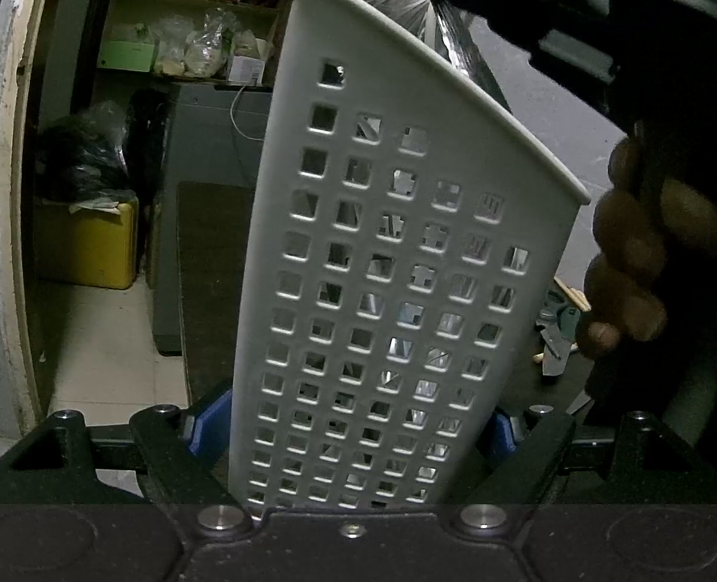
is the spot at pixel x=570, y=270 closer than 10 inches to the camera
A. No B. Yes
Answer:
A
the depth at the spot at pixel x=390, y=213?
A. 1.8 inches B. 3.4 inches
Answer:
B
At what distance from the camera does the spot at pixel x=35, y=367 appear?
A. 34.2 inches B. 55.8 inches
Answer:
A
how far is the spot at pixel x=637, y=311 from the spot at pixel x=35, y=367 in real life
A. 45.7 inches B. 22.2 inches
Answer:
A
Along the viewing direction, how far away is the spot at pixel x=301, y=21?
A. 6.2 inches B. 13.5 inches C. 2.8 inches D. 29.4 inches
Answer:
C
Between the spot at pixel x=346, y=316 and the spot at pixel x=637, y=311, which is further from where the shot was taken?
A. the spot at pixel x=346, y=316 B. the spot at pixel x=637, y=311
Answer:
B
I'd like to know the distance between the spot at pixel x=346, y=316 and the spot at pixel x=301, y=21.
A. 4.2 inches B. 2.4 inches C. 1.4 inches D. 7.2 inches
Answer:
B
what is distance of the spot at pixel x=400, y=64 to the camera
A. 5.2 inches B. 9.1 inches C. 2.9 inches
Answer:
C
